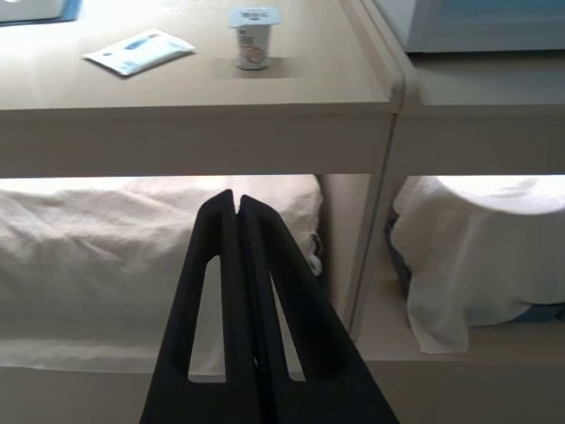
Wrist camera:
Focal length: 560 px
quick q: point column 239, row 126 under 200 centimetres from the cam? yes
How far away from the viewer does the cloth-covered shelf at column 118, row 264 sit? Reply in plain English. The cloth-covered shelf at column 118, row 264 has a depth from the camera of 92.8 centimetres.
How far from point column 239, row 126 is the cloth-covered shelf at column 118, row 264? Reply in plain English. The segment joining the cloth-covered shelf at column 118, row 264 and point column 239, row 126 has a length of 39.5 centimetres.
Point column 166, row 275 or point column 423, row 413, farther from camera? Reply in plain English. Ranking point column 166, row 275 and point column 423, row 413 by depth, the farther comes out as point column 423, row 413.
How far back from the lens is point column 99, row 366? Reply in plain English. The depth at point column 99, row 366 is 94.1 centimetres.
